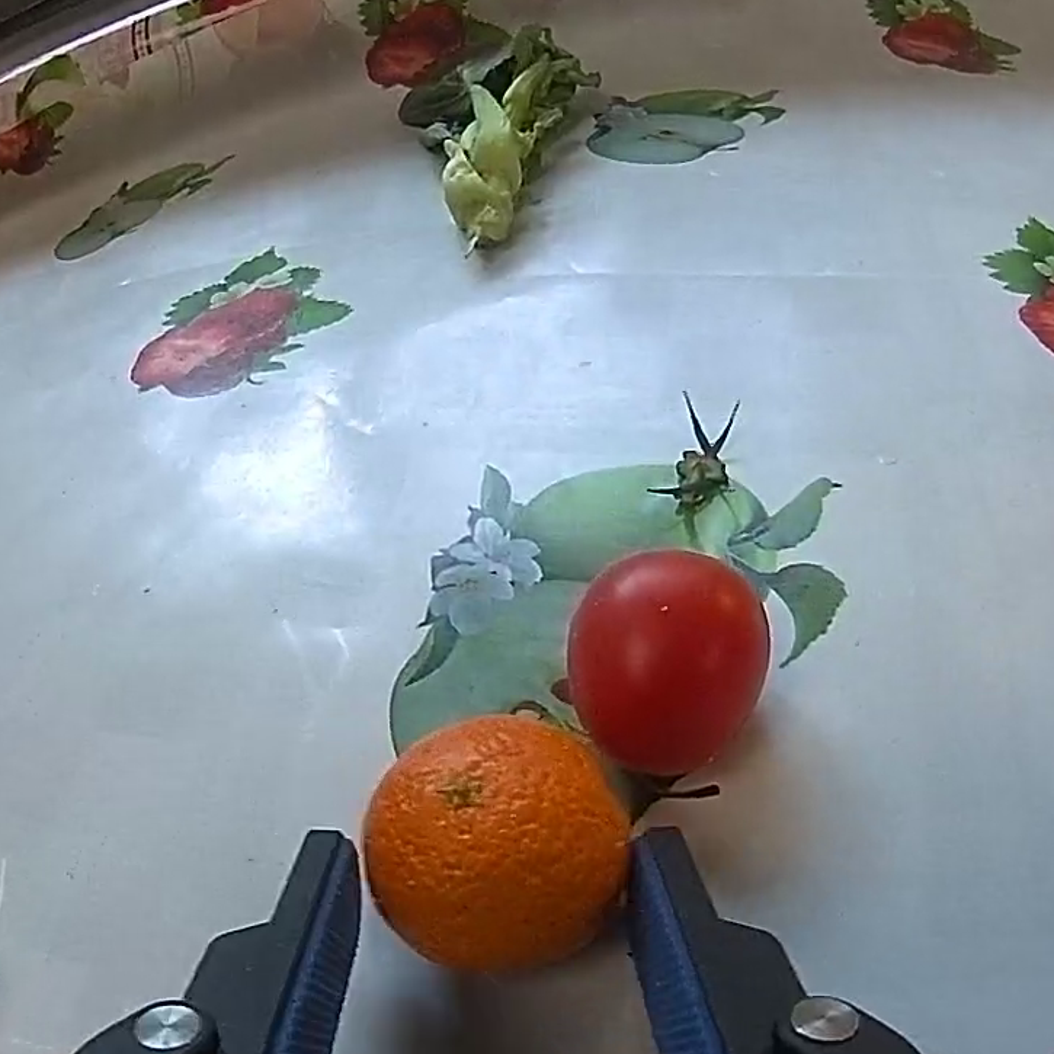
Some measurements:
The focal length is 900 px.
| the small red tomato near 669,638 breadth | 3.0 centimetres |
